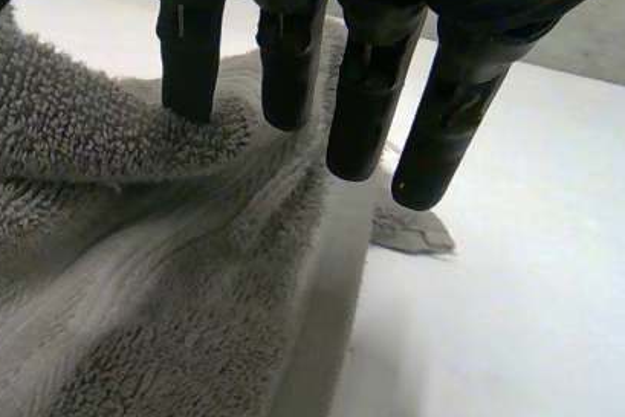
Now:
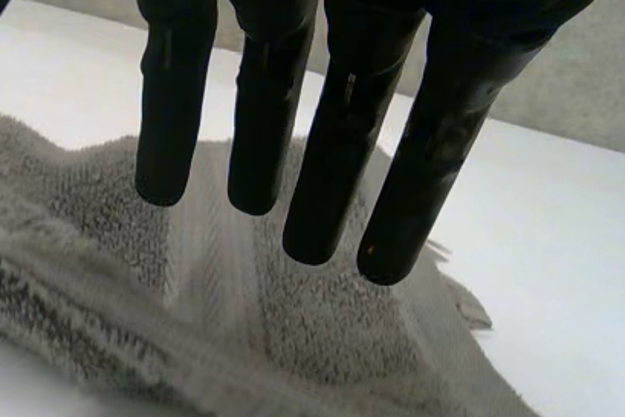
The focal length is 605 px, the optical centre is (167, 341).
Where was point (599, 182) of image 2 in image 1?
[552, 104]
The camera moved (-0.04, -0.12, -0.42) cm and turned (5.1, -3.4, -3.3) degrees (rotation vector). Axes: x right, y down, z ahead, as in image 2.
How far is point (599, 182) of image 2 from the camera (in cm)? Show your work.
In image 1: (552, 104)
Lens distortion: too large to triangulate
Depth by eye ~ 48.6 cm
